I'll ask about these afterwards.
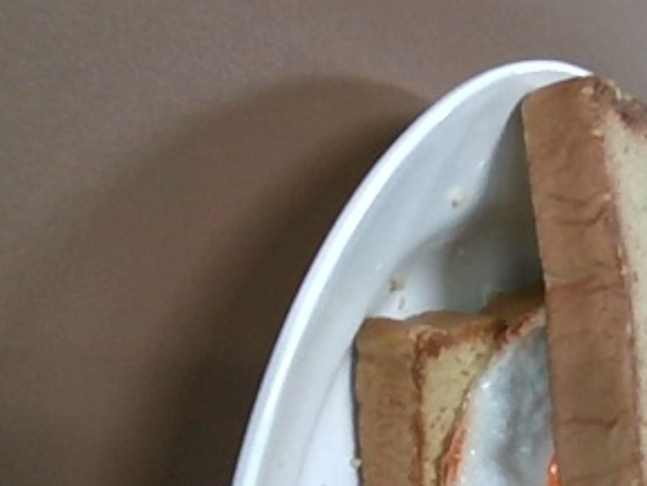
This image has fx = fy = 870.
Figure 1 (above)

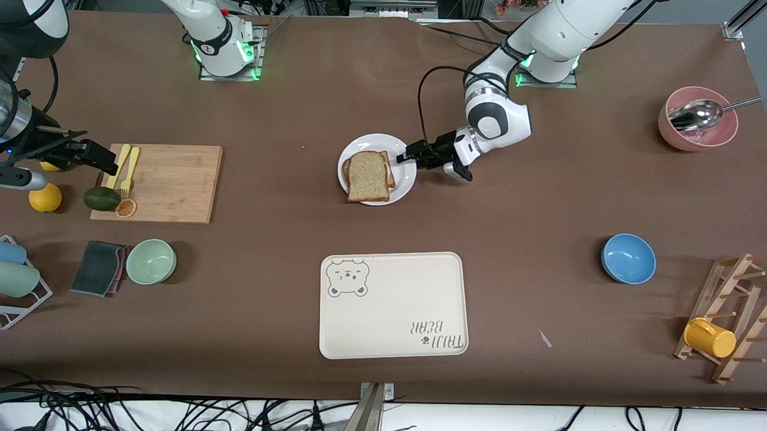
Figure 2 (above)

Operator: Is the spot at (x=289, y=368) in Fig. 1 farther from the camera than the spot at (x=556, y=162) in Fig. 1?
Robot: No.
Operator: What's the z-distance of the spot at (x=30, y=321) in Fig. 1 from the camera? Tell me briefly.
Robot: Somewhere near 0.137 m.
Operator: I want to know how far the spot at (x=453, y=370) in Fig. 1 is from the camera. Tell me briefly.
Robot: 0.180 m from the camera.
